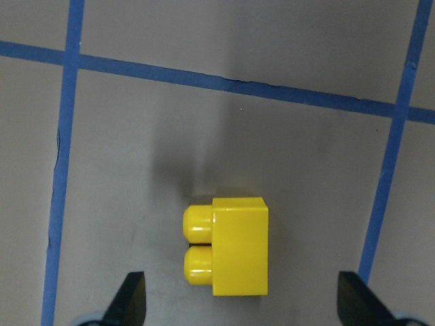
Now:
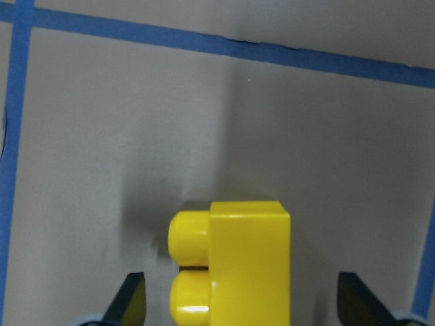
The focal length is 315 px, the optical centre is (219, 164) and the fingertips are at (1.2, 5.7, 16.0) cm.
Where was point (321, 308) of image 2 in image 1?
[293, 272]
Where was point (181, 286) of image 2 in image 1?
[191, 257]
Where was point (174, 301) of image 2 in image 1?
[186, 266]
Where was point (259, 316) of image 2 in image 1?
[246, 277]
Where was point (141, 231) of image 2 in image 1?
[162, 219]
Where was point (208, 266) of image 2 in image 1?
[210, 243]
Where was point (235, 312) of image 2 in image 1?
[230, 274]
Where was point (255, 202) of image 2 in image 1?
[244, 198]
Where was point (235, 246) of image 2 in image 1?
[230, 230]
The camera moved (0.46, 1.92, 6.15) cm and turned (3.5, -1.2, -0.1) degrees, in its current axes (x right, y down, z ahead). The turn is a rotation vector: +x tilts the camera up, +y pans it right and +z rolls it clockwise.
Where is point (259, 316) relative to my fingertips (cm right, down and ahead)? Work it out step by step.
Same point in image 1: (246, 277)
Lens distortion: small
With the camera's turn undone = (246, 277) rotated by (-3.5, 1.2, 0.1) degrees = (253, 300)
Shift in y = 300 - 316 = -16 px
Pixels from centre = 300 - 164 = 136 px
Depth = (focal length × move down - pixels from centre × move ahead) / shift = (315 × 1.92 - 136 × 6.15) / (-16) = (604.8 - 836.4) / (-16) = -231.6 / (-16) = 14.5 cm
Right of the camera = (x - centre x) × depth / focal length = (259 - 219) × 14.5 / 315 = 1.8 cm
Down from the camera = (y - centre y) × depth / focal length = (316 - 164) × 14.5 / 315 = 7.0 cm
Offset = (right, down, depth) - fingertips = (1.8, 7.0, 14.5) - (1.2, 5.7, 16.0) = (0.6, 1.3, -1.5) cm
Is that point where the fingertips would close? maybe
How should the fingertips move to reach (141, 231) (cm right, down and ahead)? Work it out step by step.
Same point in image 1: (162, 219)
Lens distortion: small
With the camera's turn undone = (162, 219) rotated by (-3.5, 1.2, 0.1) degrees = (168, 239)
Shift in x = 168 - 141 = 27 px
Pixels from centre = 168 - 219 = -51 px
Depth = (focal length × move right - pixels from centre × move ahead) / shift = (315 × 0.46 - (-51) × 6.15) / 27 = (144.9 - (-313.65)) / 27 = 458.55 / 27 = 17.0 cm
Right of the camera = (x - centre x) × depth / focal length = (141 - 219) × 17.0 / 315 = -4.2 cm
Down from the camera = (y - centre y) × depth / focal length = (231 - 164) × 17.0 / 315 = 3.6 cm
Offset = (right, down, depth) - fingertips = (-4.2, 3.6, 17.0) - (1.2, 5.7, 16.0) = (-5.4, -2.1, 1.0) cm
Is that point where the fingertips would close? no
